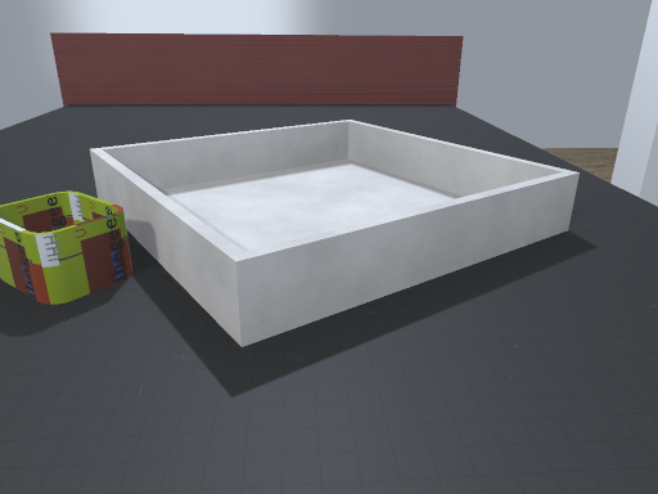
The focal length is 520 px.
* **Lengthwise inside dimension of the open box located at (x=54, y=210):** 61 mm
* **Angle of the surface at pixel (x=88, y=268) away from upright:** 0°
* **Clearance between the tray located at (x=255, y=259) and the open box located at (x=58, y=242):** 17 mm
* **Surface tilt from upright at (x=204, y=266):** 0°
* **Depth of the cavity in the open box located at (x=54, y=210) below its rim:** 37 mm
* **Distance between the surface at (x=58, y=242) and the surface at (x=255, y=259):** 113 mm
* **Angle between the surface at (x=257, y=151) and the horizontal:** 90°
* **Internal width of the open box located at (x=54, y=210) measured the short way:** 49 mm
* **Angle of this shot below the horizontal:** 23°
